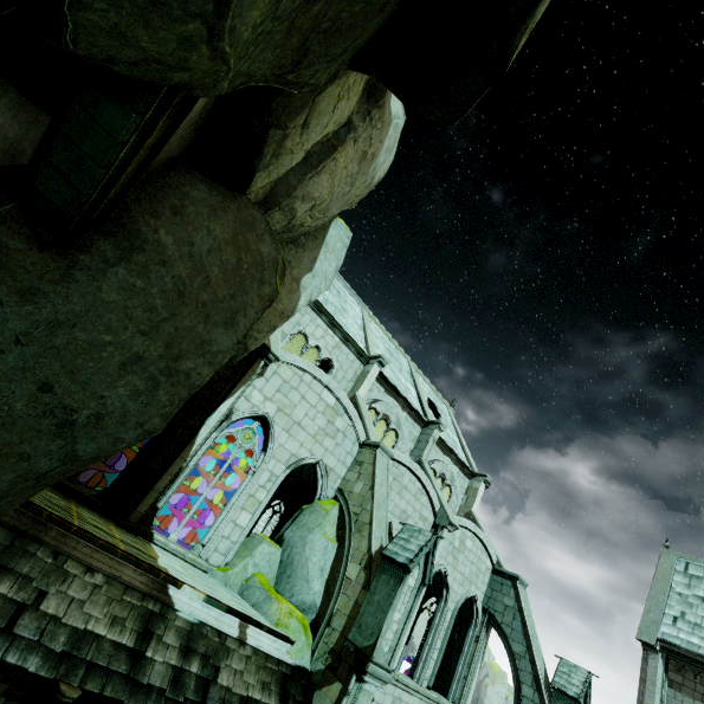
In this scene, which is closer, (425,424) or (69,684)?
(69,684)

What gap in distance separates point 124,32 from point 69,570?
28.8 feet

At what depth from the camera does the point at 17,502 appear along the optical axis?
5406 mm

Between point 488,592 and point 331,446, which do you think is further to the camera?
point 488,592

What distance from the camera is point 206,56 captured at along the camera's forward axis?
2424 millimetres

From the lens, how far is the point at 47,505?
7639mm

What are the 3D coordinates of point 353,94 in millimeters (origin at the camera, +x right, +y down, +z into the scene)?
(26, -3650, 5360)

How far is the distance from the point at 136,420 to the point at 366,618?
8335mm

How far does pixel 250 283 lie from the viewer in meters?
6.31

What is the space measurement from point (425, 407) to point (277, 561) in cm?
1397

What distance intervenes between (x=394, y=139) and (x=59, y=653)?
1309cm

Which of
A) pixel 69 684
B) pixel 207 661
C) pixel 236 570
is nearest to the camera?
pixel 69 684

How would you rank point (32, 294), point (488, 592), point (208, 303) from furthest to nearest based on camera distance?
point (488, 592), point (208, 303), point (32, 294)

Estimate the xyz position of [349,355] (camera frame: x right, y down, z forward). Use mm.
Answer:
(-89, 201, 19909)

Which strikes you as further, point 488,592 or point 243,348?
point 488,592

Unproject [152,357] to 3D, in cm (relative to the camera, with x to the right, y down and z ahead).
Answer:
(-268, 8, 514)

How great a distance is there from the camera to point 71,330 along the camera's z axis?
4.31 metres

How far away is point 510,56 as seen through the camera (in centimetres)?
300

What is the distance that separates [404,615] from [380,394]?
12017 mm

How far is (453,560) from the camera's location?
60.7 feet

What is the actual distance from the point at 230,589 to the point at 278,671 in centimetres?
270

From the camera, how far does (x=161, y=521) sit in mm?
24023

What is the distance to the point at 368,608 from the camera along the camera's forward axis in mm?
10087
